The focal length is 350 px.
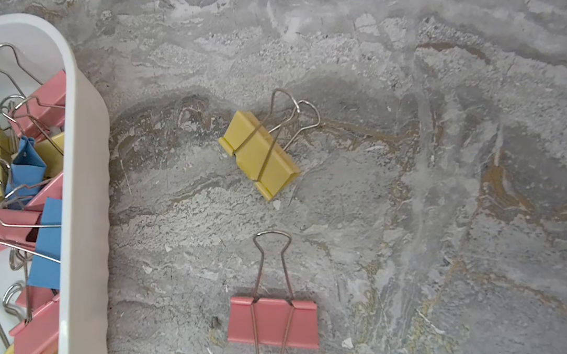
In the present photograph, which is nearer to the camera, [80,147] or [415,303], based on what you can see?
[80,147]

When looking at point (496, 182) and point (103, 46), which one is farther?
point (103, 46)

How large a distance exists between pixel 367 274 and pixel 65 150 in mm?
184

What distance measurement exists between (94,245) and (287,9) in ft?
0.640

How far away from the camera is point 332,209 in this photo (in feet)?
0.751

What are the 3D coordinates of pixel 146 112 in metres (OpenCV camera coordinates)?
(-0.100, -0.044, 0.245)

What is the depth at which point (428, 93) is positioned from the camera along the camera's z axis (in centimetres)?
24.3

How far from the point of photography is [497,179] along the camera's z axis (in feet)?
0.760

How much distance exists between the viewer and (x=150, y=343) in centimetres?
21.0

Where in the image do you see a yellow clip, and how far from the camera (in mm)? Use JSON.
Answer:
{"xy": [258, 153], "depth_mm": 220}

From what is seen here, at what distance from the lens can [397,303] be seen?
217mm

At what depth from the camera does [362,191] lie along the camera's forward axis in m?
0.231

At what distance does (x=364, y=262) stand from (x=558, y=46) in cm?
15.8

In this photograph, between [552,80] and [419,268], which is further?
[552,80]

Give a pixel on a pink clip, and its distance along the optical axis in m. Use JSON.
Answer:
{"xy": [273, 322], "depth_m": 0.202}

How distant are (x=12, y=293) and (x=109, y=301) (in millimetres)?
76

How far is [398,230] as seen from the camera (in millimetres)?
226

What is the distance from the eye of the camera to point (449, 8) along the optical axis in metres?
0.255

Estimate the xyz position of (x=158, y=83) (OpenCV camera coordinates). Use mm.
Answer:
(-92, -63, 249)
